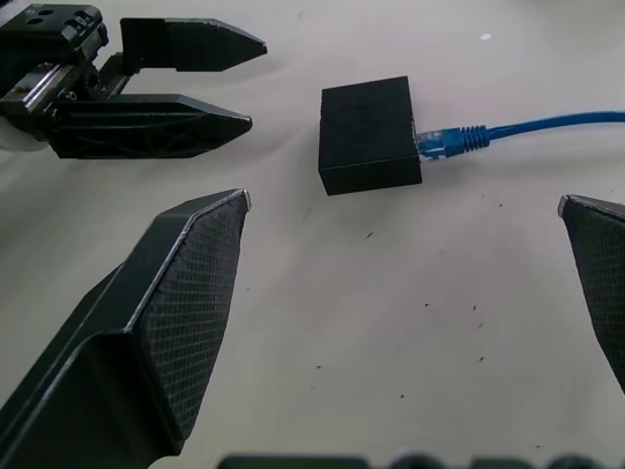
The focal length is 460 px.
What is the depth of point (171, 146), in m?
0.21
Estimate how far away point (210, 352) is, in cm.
7.9
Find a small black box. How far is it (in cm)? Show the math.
Pixel: (367, 151)
Edge pixels: (320, 143), (413, 129)
Apparent size = √((413 − 320)² + (143 − 129)²) = 94 px
Actual size ≈ 4.3 cm
Depth = focal length × actual size / apparent size = 460 × 4.3 / 94 = 21.0 cm
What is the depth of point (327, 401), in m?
0.15
